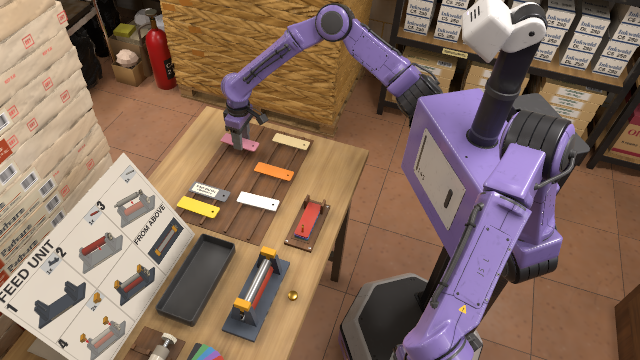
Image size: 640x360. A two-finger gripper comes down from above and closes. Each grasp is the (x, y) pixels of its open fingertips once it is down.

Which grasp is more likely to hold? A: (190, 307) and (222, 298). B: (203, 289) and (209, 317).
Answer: B

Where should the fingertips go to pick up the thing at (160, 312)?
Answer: [[168, 278], [193, 273]]

